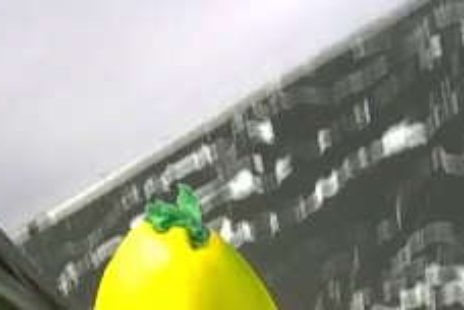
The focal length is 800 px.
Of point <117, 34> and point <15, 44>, point <117, 34> is lower.
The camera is 38 cm above the tabletop.
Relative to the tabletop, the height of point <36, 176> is 0 cm.
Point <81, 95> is 4 cm above the tabletop.
